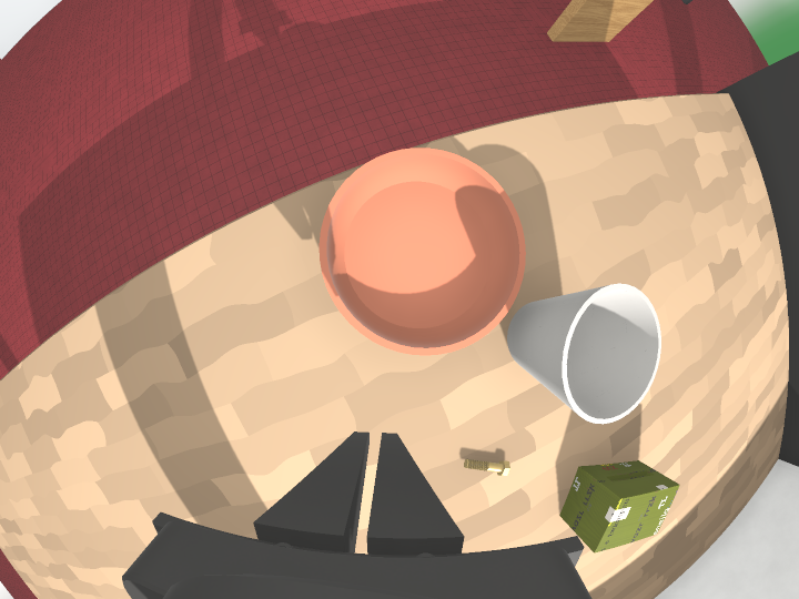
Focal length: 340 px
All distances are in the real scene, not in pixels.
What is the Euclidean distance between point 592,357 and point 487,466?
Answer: 11.6 centimeters.
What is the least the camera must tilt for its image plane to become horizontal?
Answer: 6 deg.
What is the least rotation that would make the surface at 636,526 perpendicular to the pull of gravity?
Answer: 0 deg.
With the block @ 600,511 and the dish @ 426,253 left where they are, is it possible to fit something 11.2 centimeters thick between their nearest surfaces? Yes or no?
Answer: Yes.
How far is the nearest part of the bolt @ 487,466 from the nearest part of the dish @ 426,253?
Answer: 9.8 centimeters.
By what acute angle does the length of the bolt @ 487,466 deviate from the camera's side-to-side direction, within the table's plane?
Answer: 17 deg.
